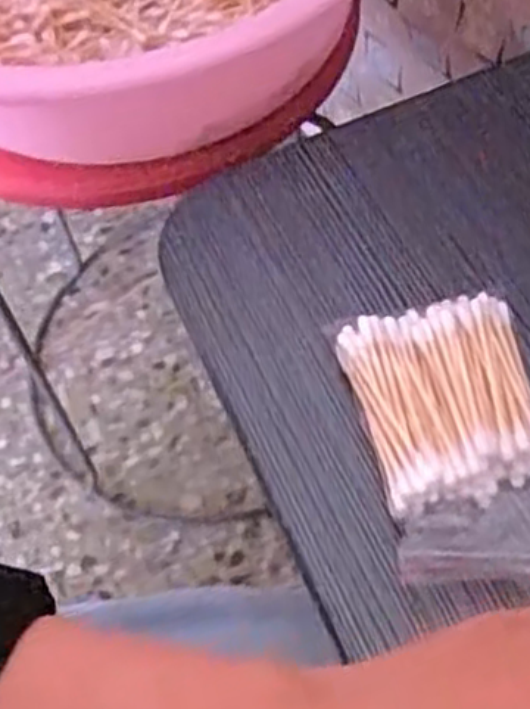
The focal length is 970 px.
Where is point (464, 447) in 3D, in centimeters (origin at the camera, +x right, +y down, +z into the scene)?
(7.1, 3.2, 34.6)

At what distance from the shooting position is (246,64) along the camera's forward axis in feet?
1.483

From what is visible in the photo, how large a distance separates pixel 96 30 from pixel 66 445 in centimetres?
46.1

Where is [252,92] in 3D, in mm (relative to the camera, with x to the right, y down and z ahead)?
(-7, -134, 489)

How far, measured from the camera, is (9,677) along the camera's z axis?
0.290 meters

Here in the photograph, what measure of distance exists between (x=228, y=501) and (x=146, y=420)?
114 millimetres

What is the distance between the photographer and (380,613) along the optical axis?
347 millimetres

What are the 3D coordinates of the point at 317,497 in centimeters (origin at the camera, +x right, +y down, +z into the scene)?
(2.0, 5.2, 37.0)

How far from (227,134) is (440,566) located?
0.286 meters

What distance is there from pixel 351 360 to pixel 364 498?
1.99 inches

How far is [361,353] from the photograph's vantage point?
1.214 ft

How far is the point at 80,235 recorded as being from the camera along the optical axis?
3.483 ft

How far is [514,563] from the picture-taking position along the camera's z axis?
32.4 centimetres

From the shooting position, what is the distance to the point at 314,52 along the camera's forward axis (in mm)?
510

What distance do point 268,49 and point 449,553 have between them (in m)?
0.251

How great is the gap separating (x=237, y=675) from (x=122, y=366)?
70.8 cm

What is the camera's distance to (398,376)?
36.4cm

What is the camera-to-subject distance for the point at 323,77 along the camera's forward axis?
0.559 meters
